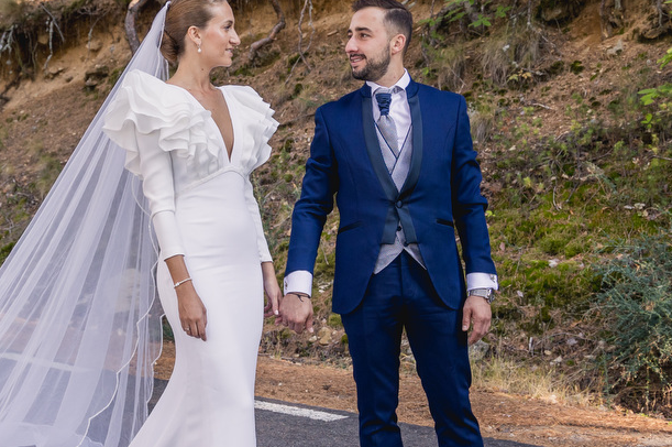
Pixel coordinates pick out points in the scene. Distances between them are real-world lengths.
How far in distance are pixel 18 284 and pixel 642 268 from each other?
15.3ft

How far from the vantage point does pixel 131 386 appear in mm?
4329

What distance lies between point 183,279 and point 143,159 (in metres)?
0.52

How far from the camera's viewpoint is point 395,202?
3517mm

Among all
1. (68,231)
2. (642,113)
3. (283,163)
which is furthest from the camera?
(283,163)

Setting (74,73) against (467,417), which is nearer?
(467,417)

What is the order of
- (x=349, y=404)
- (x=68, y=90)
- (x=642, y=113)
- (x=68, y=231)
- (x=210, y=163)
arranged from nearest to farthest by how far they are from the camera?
(x=210, y=163) < (x=68, y=231) < (x=349, y=404) < (x=642, y=113) < (x=68, y=90)

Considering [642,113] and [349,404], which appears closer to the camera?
[349,404]

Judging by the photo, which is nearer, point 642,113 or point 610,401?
point 610,401

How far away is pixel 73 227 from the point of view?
4.20 meters

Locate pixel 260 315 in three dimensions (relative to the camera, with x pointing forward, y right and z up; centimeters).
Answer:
(356, -32, -38)

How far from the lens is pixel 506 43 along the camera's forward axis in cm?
1086

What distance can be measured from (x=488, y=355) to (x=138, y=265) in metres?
3.87

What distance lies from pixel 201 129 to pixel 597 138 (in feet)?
21.4

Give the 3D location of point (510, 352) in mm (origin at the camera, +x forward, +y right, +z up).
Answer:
(7148, 1354, -1024)

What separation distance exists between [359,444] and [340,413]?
61cm

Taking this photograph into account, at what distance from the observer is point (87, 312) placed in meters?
4.03

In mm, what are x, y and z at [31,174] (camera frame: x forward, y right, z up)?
(13795, -5068, 815)

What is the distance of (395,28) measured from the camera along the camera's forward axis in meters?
3.56

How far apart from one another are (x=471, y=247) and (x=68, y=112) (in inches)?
520

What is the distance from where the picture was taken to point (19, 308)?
13.7ft

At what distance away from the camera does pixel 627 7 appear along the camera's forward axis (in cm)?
1041

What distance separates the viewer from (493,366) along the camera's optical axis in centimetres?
679
